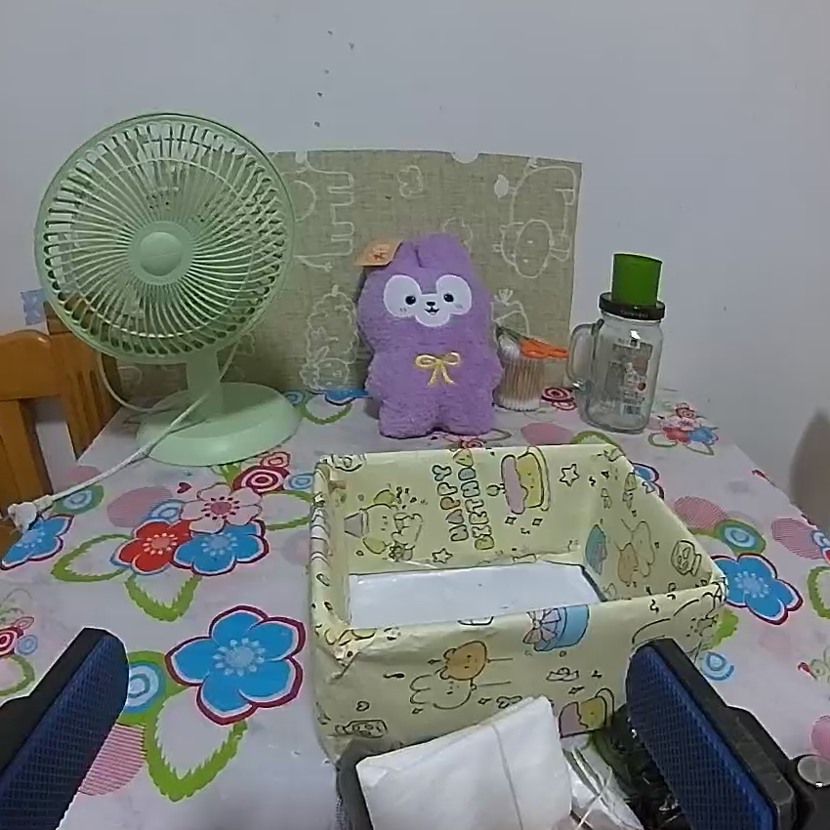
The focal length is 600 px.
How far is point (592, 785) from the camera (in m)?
0.255
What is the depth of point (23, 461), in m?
0.716
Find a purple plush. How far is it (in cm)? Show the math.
Location: (424, 310)
Edges: (370, 344), (491, 329)
Span in pixels = √((491 − 370)² + (344 − 329)²) = 122 px
Real span ≈ 12.6 cm
Distance from the camera = focal length × real span / span in pixels = 600 × 12.6 / 122 = 62.0 cm
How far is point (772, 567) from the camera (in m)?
0.399
